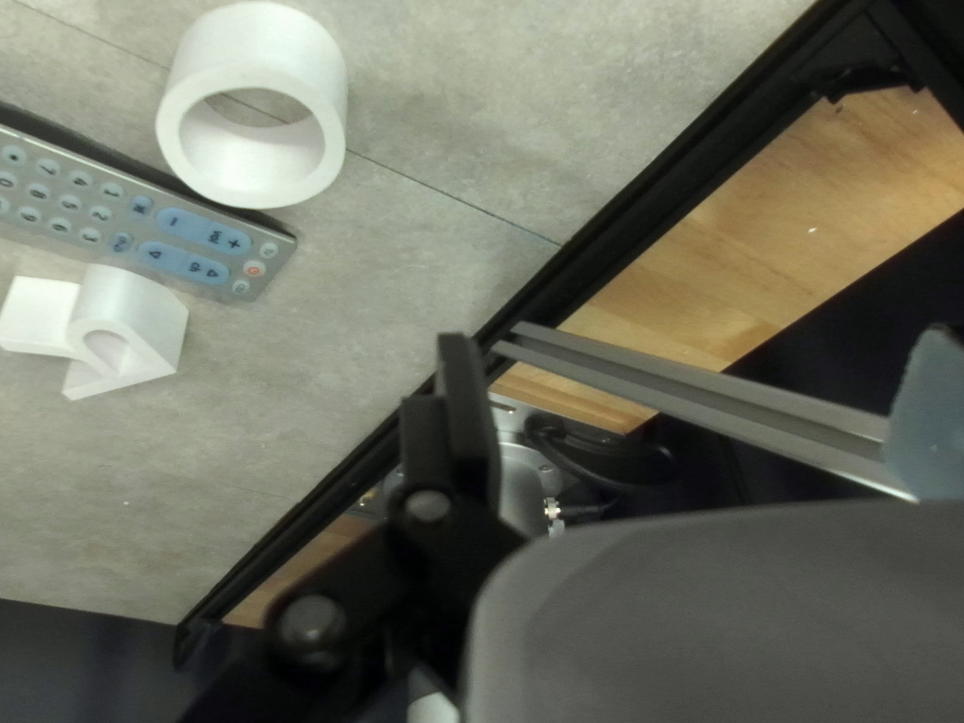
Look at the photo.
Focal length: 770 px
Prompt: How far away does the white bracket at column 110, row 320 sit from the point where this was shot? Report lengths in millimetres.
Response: 345 millimetres.

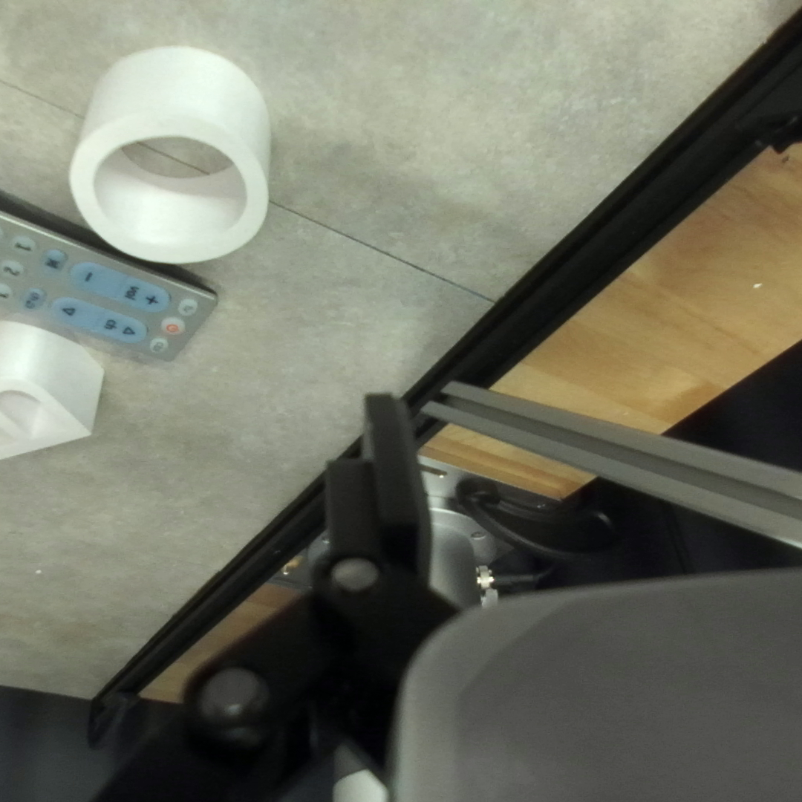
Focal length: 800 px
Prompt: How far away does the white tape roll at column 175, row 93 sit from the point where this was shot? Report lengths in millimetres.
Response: 254 millimetres.

